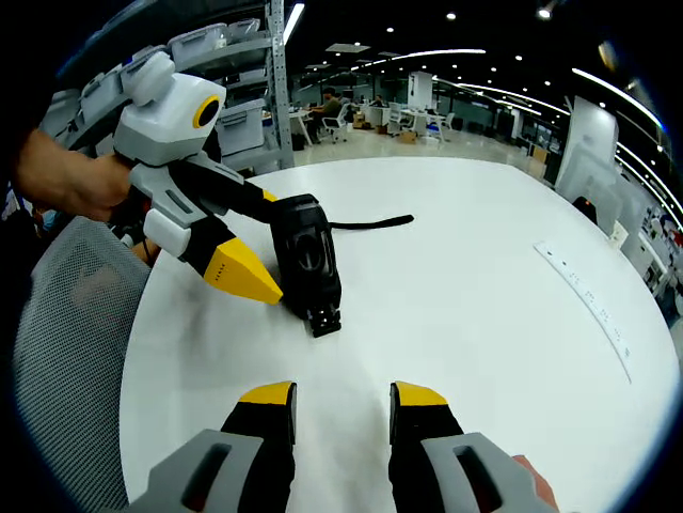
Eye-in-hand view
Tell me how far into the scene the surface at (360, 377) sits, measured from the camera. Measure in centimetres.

15.6 cm

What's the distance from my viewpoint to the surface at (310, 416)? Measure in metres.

0.135 m

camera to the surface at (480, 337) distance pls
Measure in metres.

0.175 m

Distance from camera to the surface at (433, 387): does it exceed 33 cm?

no

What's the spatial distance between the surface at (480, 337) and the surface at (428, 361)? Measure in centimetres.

6.0 cm

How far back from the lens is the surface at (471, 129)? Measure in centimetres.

430.8 cm

